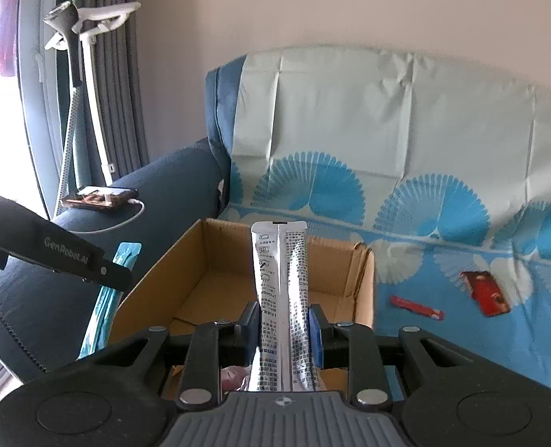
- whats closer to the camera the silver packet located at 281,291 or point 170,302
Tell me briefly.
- That would be the silver packet located at 281,291.
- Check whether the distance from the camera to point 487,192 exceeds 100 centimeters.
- no
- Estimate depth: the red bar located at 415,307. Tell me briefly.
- 47.0 centimeters from the camera.
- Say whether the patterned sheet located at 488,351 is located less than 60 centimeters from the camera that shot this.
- yes
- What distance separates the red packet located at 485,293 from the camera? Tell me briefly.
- The camera is 47.1 centimeters from the red packet located at 485,293.
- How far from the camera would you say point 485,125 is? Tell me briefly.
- It's roughly 52.5 centimeters from the lens.
